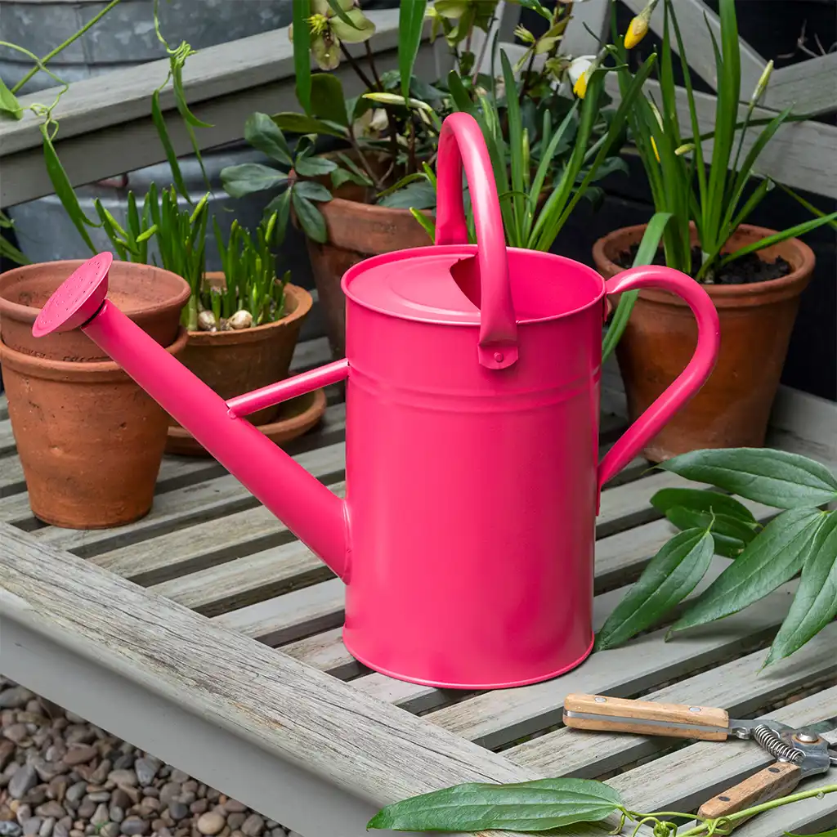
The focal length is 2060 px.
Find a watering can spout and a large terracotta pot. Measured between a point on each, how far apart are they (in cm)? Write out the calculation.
Watering can spout: at (208, 411), depth ≈ 133.8 cm
Large terracotta pot: at (736, 355), depth ≈ 168.1 cm
Gap in the image plane ≈ 40.0 cm
Depth gap = 168.1 - 133.8 = 34.3 cm
Distance = √(gap in the image plane² + depth gap²) = √(40.0² + 34.3²) = 52.7 cm
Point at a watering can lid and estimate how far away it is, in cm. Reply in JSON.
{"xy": [415, 284], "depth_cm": 134.8}
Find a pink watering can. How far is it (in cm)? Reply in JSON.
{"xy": [440, 440], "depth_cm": 132.1}
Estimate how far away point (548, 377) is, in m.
1.311
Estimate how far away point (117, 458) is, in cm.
157.3
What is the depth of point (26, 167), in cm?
173.2
